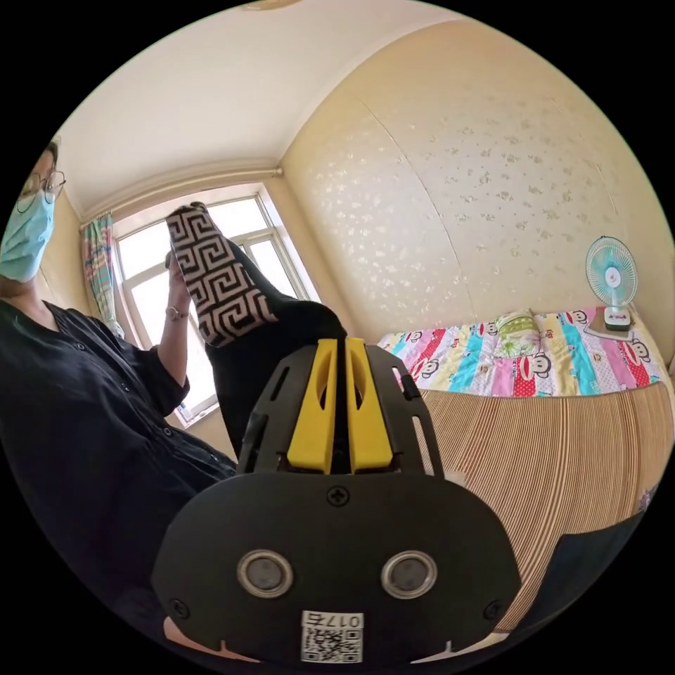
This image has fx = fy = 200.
Tell me how far into the scene the surface at 331,168 sits, measured from the camera. 1.51 m
Tell me how far into the scene the surface at 287,267 sits, measured from the camera. 2.22 m
Tell me how far into the scene the surface at 429,278 sits, measured from the camera. 1.54 m
Tell me how far into the scene the surface at 431,375 sits, measured from the camera. 1.20 m
